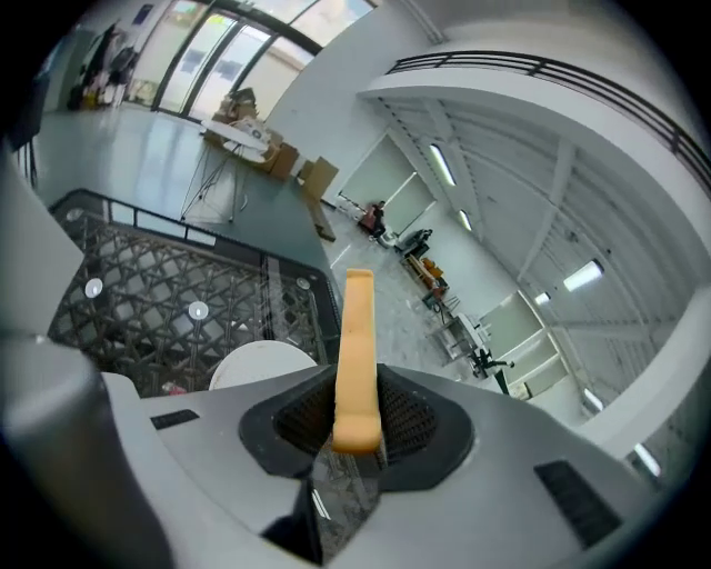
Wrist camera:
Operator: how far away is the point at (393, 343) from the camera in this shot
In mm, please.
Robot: 2208 mm.
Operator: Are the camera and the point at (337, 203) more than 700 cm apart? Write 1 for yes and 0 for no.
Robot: 0
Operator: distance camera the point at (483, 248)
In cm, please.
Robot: 513.4 cm.
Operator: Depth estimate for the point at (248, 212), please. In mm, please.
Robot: 1406 mm.
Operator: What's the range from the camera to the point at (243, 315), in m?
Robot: 0.259 m.
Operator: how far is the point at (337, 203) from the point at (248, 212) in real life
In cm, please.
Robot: 348.3 cm.
